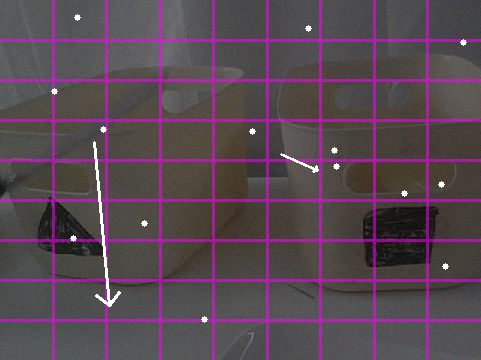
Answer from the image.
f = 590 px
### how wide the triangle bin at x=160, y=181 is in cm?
23.1 centimeters.

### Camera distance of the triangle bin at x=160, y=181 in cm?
48.1 centimeters.

